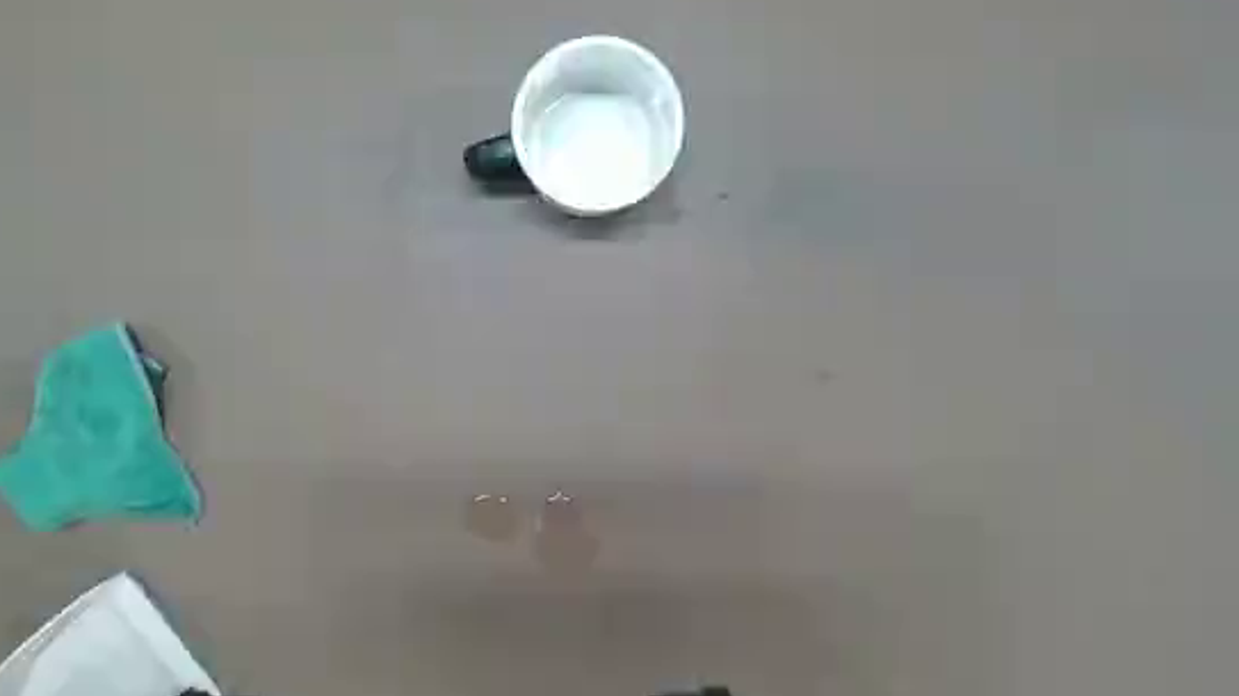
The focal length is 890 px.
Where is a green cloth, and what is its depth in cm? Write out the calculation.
Location: (94, 455)
Edge pixels: (52, 351), (104, 517)
Size in pixels = sqrt((104 - 52)^2 + (517 - 351)^2) = 174 px
Physical size: about 11.4 cm
Distance = focal length * physical size / size in pixels = 890 * 11.4 / 174 = 58.3 cm
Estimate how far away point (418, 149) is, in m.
0.577
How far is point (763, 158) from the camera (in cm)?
57.4
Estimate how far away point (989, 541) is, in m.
0.609
